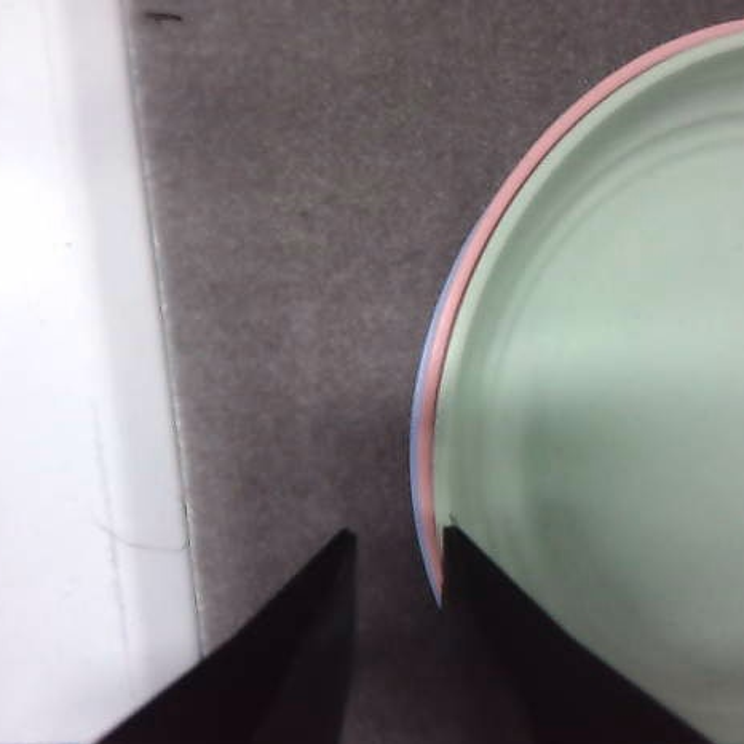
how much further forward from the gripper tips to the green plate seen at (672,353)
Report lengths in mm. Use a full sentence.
Depth-wise, along the approach, the green plate seen at (672,353) lies in front of the fingers by 75mm.

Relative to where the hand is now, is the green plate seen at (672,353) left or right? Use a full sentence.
The lateral correction needed for the green plate seen at (672,353) is to the right.

